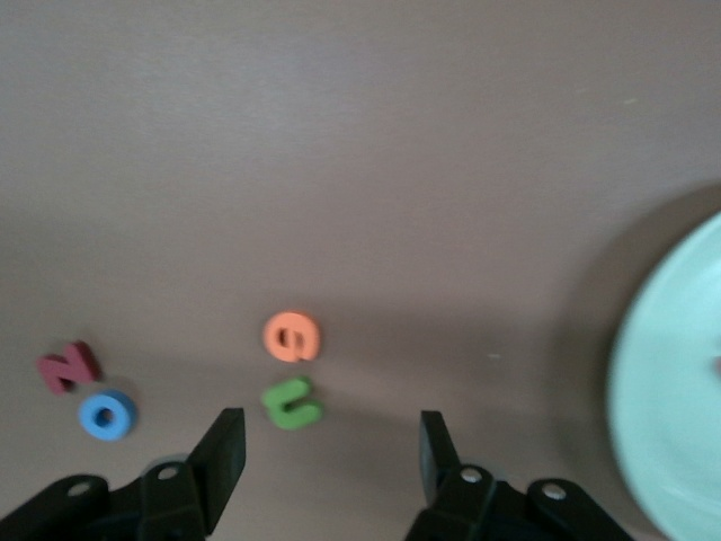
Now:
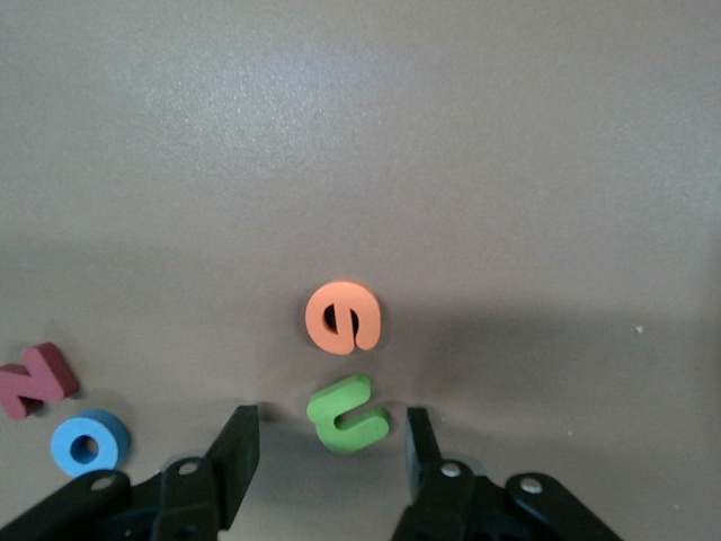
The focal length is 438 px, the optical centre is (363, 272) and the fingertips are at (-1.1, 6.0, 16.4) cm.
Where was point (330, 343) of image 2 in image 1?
[282, 353]
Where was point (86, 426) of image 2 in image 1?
[105, 401]
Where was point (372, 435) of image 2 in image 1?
[309, 417]
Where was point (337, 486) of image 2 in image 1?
[282, 452]
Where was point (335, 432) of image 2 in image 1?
[283, 414]
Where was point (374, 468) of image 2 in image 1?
[309, 440]
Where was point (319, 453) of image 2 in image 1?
[270, 428]
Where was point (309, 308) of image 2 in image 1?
[268, 329]
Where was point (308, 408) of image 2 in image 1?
[264, 397]
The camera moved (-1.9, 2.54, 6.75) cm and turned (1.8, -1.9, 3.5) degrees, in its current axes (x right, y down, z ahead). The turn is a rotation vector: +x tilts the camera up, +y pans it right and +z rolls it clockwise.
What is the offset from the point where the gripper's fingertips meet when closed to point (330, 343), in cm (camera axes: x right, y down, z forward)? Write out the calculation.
Same point in image 1: (282, 353)
Lens distortion: small
Corrected for the turn = (282, 353) rotated by (-1.8, 1.9, -3.5) degrees = (302, 371)
Disparity in x = 302 − 330 = -28 px
Pixels from centre = 302 − 363 = -61 px
Depth = (focal length × move right − pixels from centre × move ahead) ÷ disparity = (438 × (-1.9) − (-61) × 6.75) ÷ (-28) = (-832.2 − (-411.75)) ÷ (-28) = -420.45 ÷ (-28) = 15.0 cm
Right of the camera = (x − centre x) × depth ÷ focal length = (330 − 363) × 15.0 ÷ 438 = -1.1 cm
Down from the camera = (y − centre y) × depth ÷ focal length = (343 − 272) × 15.0 ÷ 438 = 2.4 cm
Offset = (right, down, depth) − fingertips = (-1.1, 2.4, 15.0) − (-1.1, 6.0, 16.4) = (0.0, -3.6, -1.4) cm
Between the fingers? no
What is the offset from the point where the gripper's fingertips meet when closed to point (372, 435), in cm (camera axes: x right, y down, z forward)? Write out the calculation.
Same point in image 1: (309, 417)
Lens distortion: small
Corrected for the turn = (309, 417) rotated by (-1.8, 1.9, -3.5) degrees = (333, 435)
Disparity in x = 333 − 372 = -39 px
Pixels from centre = 333 − 363 = -30 px
Depth = (focal length × move right − pixels from centre × move ahead) ÷ disparity = (438 × (-1.9) − (-30) × 6.75) ÷ (-39) = (-832.2 − (-202.5)) ÷ (-39) = -629.7 ÷ (-39) = 16.1 cm
Right of the camera = (x − centre x) × depth ÷ focal length = (372 − 363) × 16.1 ÷ 438 = 0.3 cm
Down from the camera = (y − centre y) × depth ÷ focal length = (435 − 272) × 16.1 ÷ 438 = 6.0 cm
Offset = (right, down, depth) − fingertips = (0.3, 6.0, 16.1) − (-1.1, 6.0, 16.4) = (1.4, 0.0, -0.3) cm
Between the fingers? yes
